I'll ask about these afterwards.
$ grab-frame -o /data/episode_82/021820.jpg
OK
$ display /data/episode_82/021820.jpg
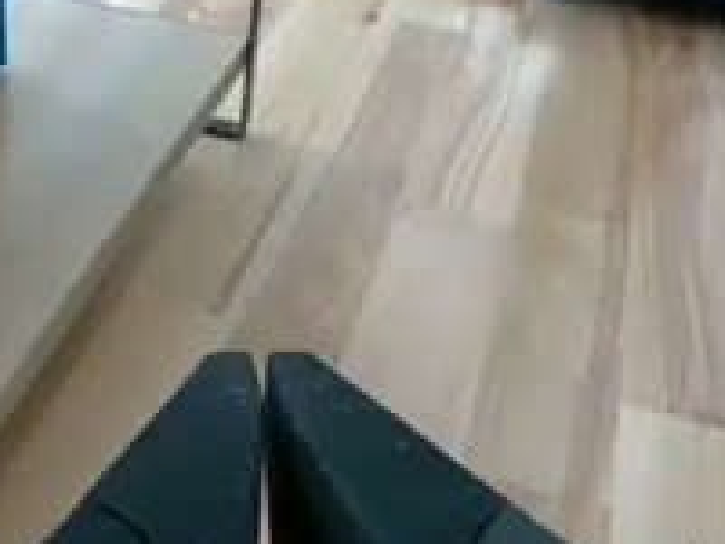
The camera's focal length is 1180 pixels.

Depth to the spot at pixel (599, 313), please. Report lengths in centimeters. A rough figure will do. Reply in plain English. The range from the camera to the spot at pixel (599, 313) is 44 cm.
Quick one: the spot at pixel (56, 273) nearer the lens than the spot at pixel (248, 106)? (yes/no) yes
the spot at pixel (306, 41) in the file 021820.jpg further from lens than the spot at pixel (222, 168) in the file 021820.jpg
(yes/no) yes
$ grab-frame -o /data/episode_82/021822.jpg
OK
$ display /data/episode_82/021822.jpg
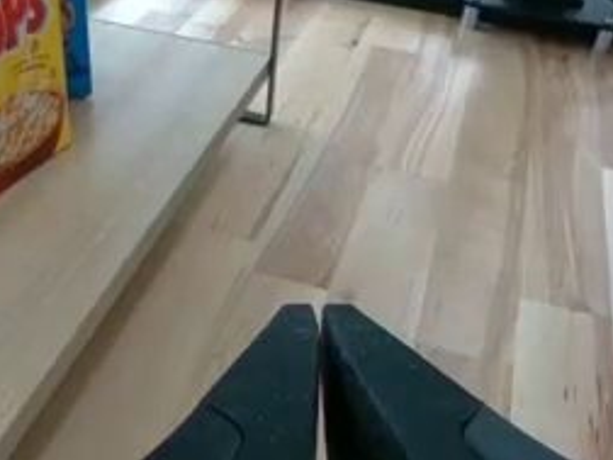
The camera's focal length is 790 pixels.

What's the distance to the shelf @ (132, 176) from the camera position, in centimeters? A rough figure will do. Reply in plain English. The distance from the camera to the shelf @ (132, 176) is 36 cm.
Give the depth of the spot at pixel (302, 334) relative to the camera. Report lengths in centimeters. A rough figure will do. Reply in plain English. The z-distance from the camera to the spot at pixel (302, 334) is 9 cm.
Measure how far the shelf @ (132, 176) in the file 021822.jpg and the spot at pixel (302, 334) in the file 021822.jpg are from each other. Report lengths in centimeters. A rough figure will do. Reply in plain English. The shelf @ (132, 176) in the file 021822.jpg and the spot at pixel (302, 334) in the file 021822.jpg sit about 28 cm from each other.
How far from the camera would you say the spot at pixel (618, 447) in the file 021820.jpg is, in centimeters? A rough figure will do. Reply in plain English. The spot at pixel (618, 447) in the file 021820.jpg has a depth from the camera of 39 cm.
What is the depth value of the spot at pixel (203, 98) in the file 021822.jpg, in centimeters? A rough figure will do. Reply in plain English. The photo places the spot at pixel (203, 98) in the file 021822.jpg at a depth of 43 cm.
